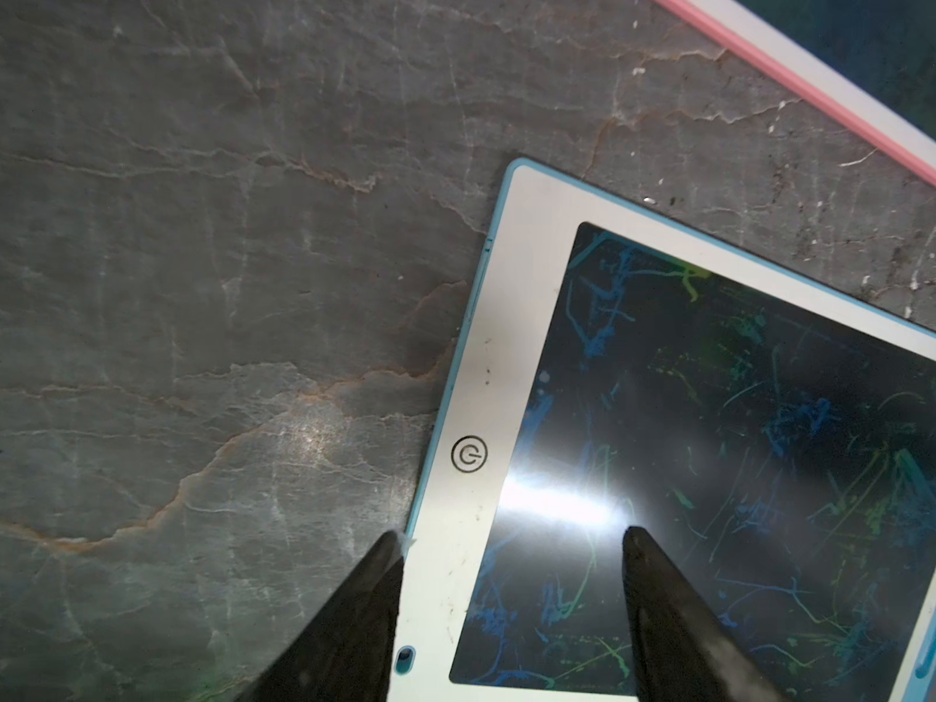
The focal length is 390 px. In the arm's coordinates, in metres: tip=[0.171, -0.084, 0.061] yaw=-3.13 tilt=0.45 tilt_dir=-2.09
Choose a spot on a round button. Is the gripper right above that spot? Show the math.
Round button: pixel (469, 451)
Where the gripper would land: (480, 477)
Offset right in the image ≈ -0.004 m
Offset up in the image ≈ 0.009 m
Image right, in the arm's axes = (cos(yaw), sin(yaw)) = (cos(-3.13), sin(-3.13)) = (-1.000, -0.012)
Image up, in the arm's axes = (-sin(yaw), cos(yaw)) = (0.012, -1.000)
Move = offset right × image right + offset up × image up = -0.004 × (-1.000, -0.012) + 0.009 × (0.012, -1.000) = (0.004, -0.009) m
Target = tip + move = (0.171, -0.084) + (0.004, -0.009) = (0.175, -0.093) m
Length of the move = √(0.004² + (-0.009)²) = 0.010 m
Lined up (within 0.02 m)? 0.010 < 0.02, so yes
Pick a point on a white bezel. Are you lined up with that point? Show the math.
White bezel: pixel (547, 206)
Where the gripper would land: (480, 477)
Offset right in the image ≈ 0.024 m
Offset up in the image ≈ 0.090 m
Image right, in the arm's axes = (cos(yaw), sin(yaw)) = (cos(-3.13), sin(-3.13)) = (-1.000, -0.012)
Image up, in the arm's axes = (-sin(yaw), cos(yaw)) = (0.012, -1.000)
Move = offset right × image right + offset up × image up = 0.024 × (-1.000, -0.012) + 0.090 × (0.012, -1.000) = (-0.023, -0.090) m
Target = tip + move = (0.171, -0.084) + (-0.023, -0.090) = (0.148, -0.174) m
Length of the move = √((-0.023)² + (-0.090)²) = 0.093 m
Lined up (within 0.02 m)? 0.093 ≥ 0.02, so no
